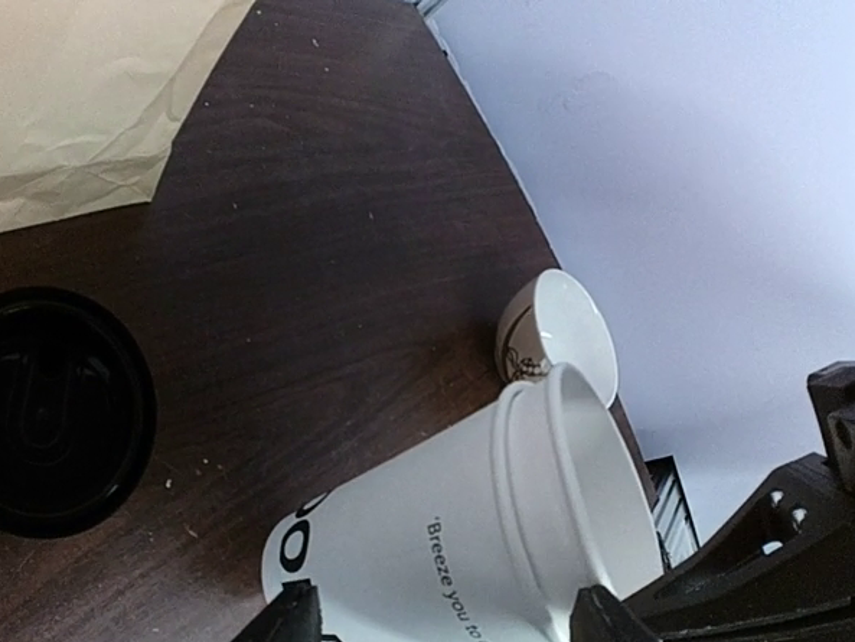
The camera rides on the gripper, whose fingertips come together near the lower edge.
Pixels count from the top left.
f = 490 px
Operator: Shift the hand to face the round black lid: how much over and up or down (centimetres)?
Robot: left by 15.0 centimeters, up by 1.1 centimeters
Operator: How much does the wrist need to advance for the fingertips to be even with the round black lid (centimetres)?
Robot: 5.6 centimeters
